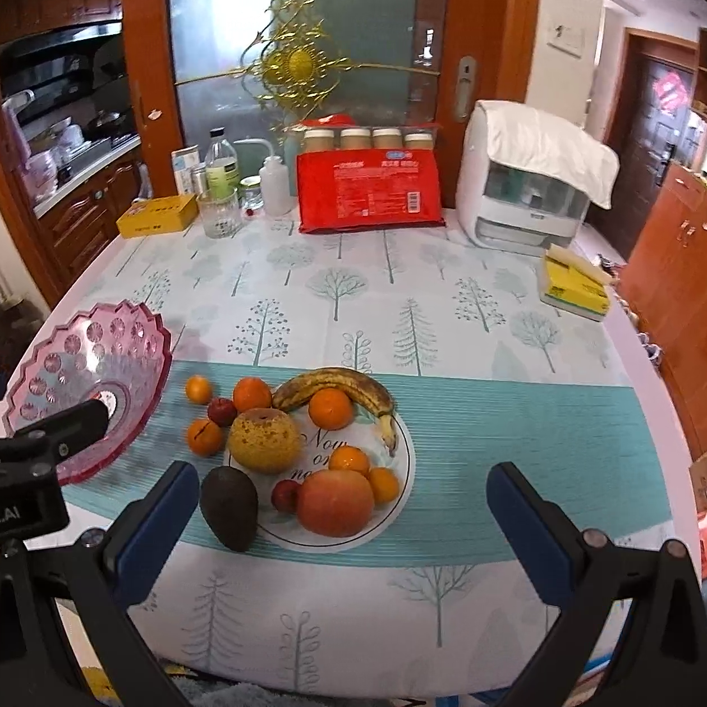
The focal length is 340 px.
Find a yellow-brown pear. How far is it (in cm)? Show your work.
Position in the image: (266, 441)
Opposite edges: (229, 431), (302, 449)
Apparent span = √((302 − 229)² + (449 − 431)²) = 75 px
Actual span ≈ 7.3 cm
Distance = focal length × actual span ÷ apparent span = 340 × 7.3 ÷ 75 = 33.1 cm
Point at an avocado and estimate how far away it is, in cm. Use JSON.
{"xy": [230, 508], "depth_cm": 27.4}
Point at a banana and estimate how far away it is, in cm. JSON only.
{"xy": [345, 377], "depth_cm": 38.5}
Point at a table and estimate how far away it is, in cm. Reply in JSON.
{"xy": [454, 326], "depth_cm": 48.3}
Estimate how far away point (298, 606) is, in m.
0.257
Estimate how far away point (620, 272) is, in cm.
175.7
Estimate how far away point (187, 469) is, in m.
0.104
